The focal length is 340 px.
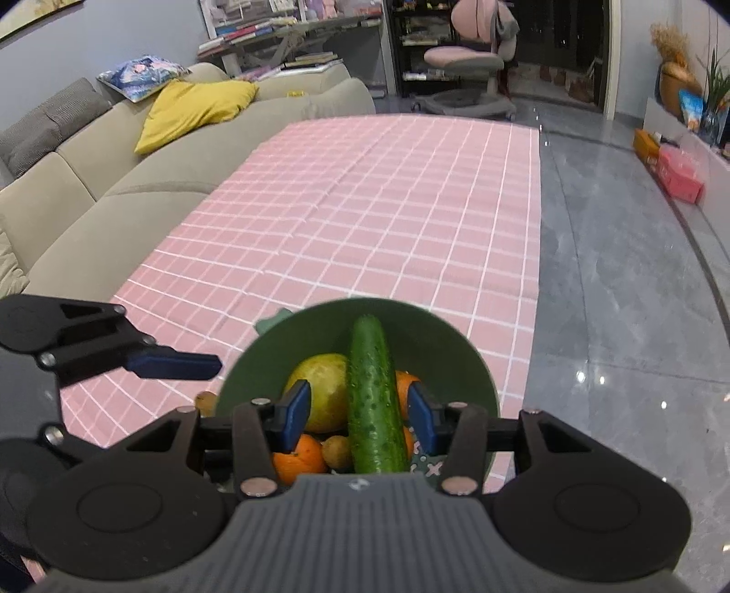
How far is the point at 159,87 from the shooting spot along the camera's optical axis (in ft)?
3.471

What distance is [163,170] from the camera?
85.0 cm

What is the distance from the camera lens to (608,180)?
1.216 m

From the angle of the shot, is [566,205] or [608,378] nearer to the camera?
[608,378]

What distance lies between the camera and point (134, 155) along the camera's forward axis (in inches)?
41.11

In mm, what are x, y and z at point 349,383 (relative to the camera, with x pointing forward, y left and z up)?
(237, 7, -53)

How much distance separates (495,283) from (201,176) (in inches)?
29.56

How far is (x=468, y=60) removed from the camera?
146.3cm

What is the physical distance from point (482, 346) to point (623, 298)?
32.18 inches

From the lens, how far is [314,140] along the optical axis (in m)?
0.757

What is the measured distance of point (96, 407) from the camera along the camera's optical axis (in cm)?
34.0

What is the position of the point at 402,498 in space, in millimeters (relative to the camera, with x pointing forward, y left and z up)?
(51, -7, -32)

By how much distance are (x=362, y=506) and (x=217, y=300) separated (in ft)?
1.389

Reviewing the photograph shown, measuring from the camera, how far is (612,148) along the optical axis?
56.81 inches

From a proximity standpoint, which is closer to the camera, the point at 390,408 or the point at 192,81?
the point at 390,408

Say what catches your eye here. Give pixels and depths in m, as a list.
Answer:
- yellow-green pear (320, 388): 0.253 m
- cucumber (374, 402): 0.218 m
- pink chair (475, 55): 1.450 m
- beige sofa (91, 183): 0.921 m
- yellow cushion (196, 110): 1.039 m
- green bowl (434, 333): 0.255 m

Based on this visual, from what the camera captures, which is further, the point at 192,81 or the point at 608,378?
the point at 192,81

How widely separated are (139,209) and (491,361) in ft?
2.757
